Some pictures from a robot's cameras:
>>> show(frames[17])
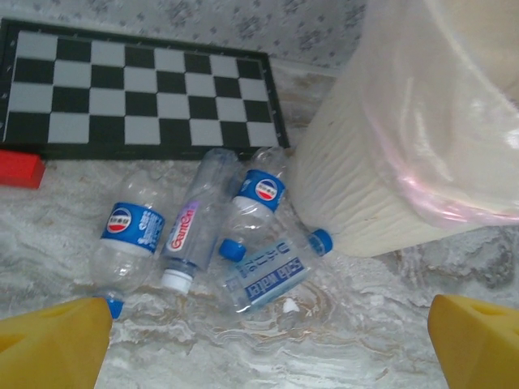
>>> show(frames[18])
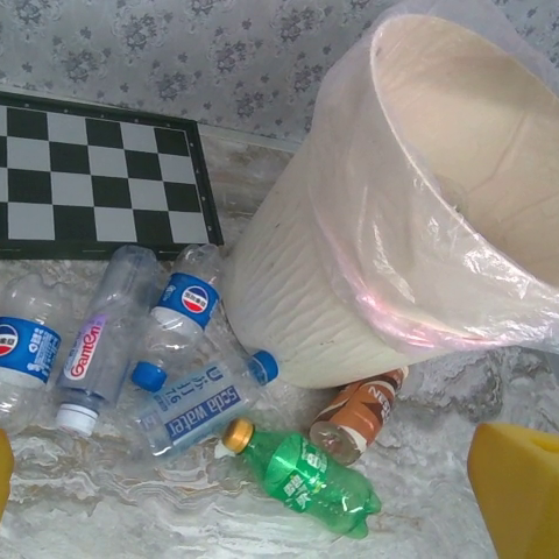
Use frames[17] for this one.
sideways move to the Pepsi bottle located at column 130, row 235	left by 139 millimeters
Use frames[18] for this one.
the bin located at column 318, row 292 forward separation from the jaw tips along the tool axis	262 millimeters
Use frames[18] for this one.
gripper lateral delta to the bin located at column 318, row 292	right by 66 millimeters
